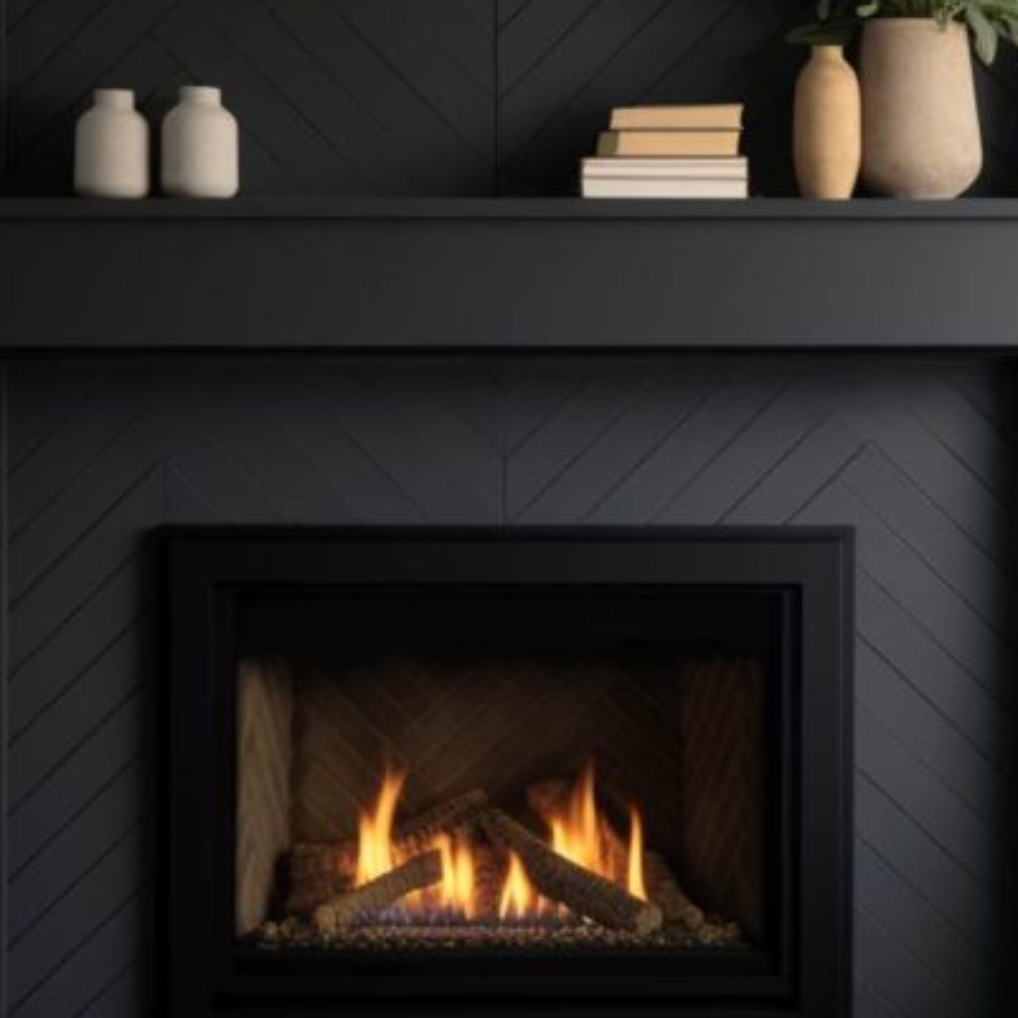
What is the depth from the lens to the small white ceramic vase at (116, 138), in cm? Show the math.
Opposite edges: (111, 89), (111, 200)
True size across the view ≈ 16.1 cm
Apparent size = 200 - 89 = 111 px
Focal length ≈ 2520 px
Distance = focal length · true size / apparent size = 2520 · 16.1 / 111 = 365.5 cm
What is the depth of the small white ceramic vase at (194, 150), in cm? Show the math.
Opposite edges: (199, 85), (199, 200)
True size across the view ≈ 16.7 cm
Apparent size = 200 - 85 = 115 px
Distance = focal length · true size / apparent size = 2520 · 16.7 / 115 = 365.9 cm
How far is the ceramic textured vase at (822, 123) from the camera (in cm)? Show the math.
Opposite edges: (827, 43), (826, 202)
True size across the view ≈ 23.3 cm
Apparent size = √((827 - 826)² + (202 - 43)²) = 159 px
Distance = focal length · true size / apparent size = 2520 · 23.3 / 159 = 369.3 cm
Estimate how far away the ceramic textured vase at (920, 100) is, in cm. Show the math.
Opposite edges: (916, 18), (924, 202)
True size across the view ≈ 27.0 cm
Apparent size = √((924 - 916)² + (202 - 18)²) = 184 px
Distance = focal length · true size / apparent size = 2520 · 27.0 / 184 = 369.8 cm
